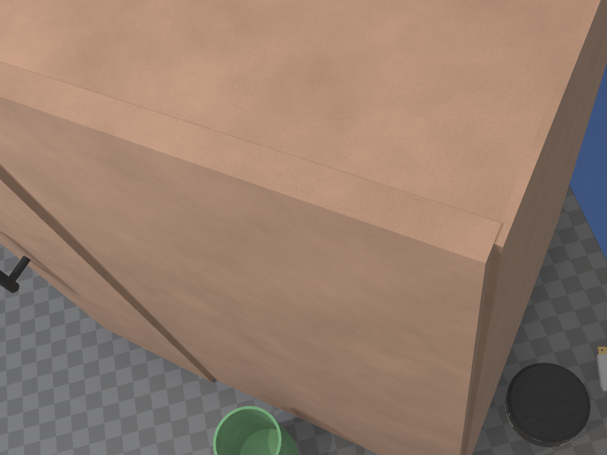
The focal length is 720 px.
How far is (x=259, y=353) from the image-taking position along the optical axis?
594 millimetres

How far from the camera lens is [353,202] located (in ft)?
0.899

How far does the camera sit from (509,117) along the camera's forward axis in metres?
0.280

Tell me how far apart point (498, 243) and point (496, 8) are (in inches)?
4.41

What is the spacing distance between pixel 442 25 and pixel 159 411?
0.676 meters

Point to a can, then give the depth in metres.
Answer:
(547,405), 0.757 metres

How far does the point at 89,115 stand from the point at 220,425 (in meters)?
0.492

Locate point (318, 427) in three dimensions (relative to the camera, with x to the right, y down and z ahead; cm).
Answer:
(1.7, 23.0, 82.2)

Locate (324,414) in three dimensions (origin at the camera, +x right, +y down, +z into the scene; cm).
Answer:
(2.1, 18.9, 72.2)

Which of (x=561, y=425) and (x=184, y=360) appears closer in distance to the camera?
(x=561, y=425)

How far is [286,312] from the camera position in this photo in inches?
17.28

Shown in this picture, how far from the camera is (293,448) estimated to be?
0.782 metres

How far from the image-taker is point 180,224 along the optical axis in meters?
0.377

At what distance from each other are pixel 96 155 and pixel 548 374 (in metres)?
0.594

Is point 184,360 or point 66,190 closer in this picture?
point 66,190

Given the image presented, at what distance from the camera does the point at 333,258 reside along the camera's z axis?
0.318 meters

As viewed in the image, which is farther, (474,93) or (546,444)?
(546,444)

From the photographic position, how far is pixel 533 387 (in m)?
0.768
